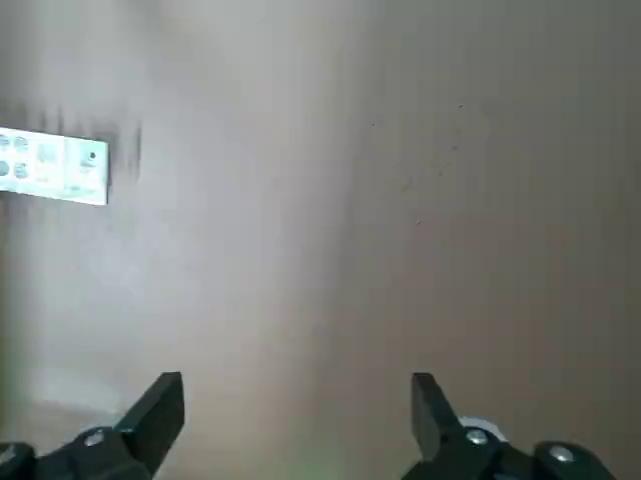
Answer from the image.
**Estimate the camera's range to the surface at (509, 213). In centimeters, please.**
55.7 centimeters

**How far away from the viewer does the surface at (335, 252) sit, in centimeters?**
59.3 centimeters

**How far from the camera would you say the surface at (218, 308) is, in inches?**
24.8 inches

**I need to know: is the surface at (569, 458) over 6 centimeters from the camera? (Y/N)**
Y

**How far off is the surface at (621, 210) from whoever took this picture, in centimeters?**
54.0 centimeters

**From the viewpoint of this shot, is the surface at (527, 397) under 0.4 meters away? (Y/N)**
N

